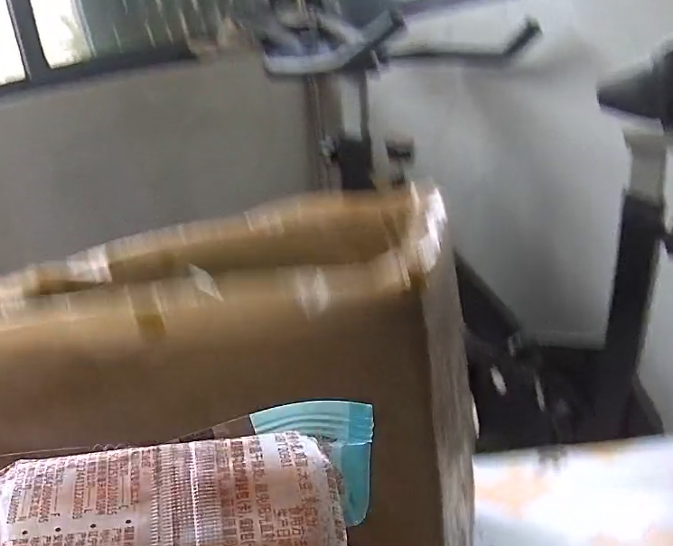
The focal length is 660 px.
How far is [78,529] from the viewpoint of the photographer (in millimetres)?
112

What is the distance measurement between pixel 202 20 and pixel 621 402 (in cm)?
138.7

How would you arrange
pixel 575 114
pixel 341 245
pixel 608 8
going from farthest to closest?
pixel 575 114 > pixel 608 8 > pixel 341 245

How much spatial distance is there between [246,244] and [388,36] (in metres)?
0.582

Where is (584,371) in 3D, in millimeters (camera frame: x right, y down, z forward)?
(388, 131, 1008)

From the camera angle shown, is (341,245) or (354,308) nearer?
(354,308)

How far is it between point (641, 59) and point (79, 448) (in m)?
1.112

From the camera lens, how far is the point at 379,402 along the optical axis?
23.0cm

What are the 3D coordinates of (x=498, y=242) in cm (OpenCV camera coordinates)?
(33.8, -7.5, 140.8)

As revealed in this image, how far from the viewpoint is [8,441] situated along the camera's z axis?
26.9 cm

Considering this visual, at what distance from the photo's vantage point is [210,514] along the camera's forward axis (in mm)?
115

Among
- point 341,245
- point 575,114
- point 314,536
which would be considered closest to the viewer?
point 314,536

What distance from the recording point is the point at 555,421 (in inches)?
40.24

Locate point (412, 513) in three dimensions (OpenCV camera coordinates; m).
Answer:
(0.030, 0.086, 0.240)

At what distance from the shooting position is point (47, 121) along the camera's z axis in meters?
1.270

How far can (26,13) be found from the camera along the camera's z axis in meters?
1.371

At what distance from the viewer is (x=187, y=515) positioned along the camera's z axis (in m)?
0.115

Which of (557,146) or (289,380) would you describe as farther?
(557,146)

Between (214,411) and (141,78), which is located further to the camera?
(141,78)

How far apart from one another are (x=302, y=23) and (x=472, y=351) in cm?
73.5

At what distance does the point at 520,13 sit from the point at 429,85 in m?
0.283

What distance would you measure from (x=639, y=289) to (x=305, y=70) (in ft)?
1.867

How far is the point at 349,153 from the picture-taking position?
4.201 ft
